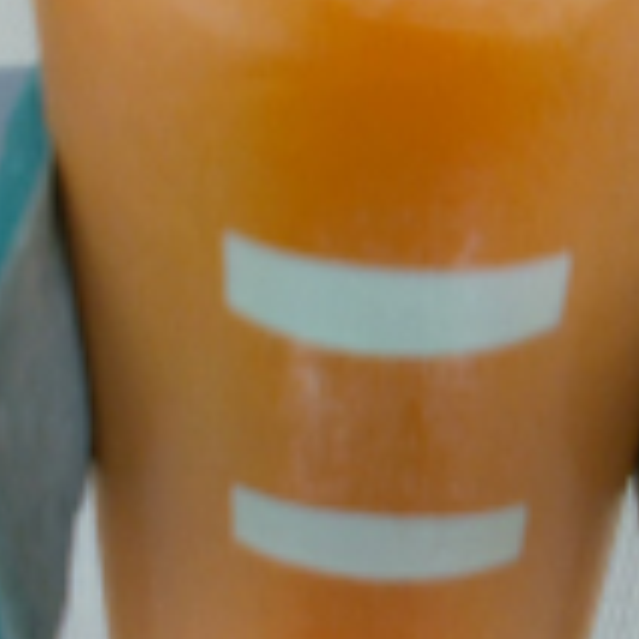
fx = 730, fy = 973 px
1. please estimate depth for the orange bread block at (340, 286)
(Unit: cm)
6
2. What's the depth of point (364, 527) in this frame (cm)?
6
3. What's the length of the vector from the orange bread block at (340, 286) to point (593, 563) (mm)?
40
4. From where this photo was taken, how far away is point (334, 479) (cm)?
6
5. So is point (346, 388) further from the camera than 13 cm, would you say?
No.
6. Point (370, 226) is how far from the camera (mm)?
54
